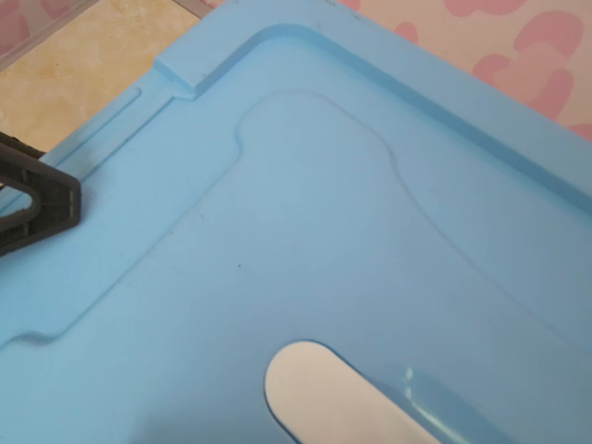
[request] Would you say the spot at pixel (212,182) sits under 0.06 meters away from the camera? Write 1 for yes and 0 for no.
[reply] 0
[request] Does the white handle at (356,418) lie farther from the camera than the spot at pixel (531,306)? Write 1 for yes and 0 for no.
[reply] 0
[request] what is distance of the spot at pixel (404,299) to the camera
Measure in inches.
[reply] 4.6
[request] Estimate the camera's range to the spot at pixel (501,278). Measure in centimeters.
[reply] 12.4
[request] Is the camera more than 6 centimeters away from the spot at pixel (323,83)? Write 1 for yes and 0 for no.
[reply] 1
